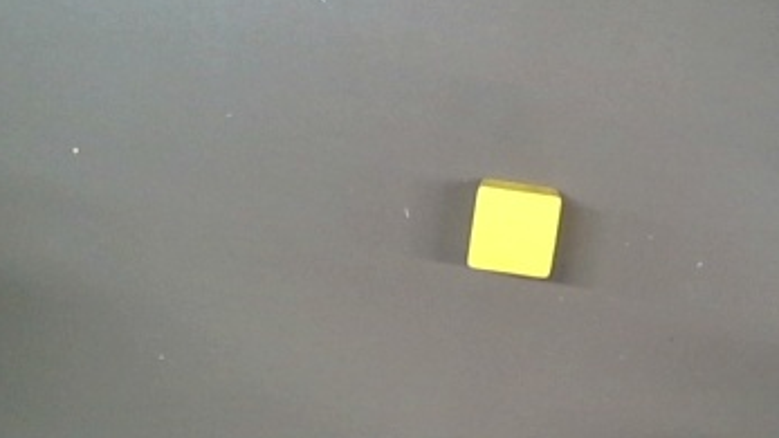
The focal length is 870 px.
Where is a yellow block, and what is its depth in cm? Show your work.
Location: (519, 214)
Edges: (508, 271), (521, 185)
Apparent size = sqrt((521 - 508)^2 + (271 - 185)^2) = 87 px
True size: about 5.3 cm
Depth = focal length * true size / apparent size = 870 * 5.3 / 87 = 53.0 cm
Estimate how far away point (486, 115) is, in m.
0.556
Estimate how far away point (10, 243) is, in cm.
58.0
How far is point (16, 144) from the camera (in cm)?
57.0
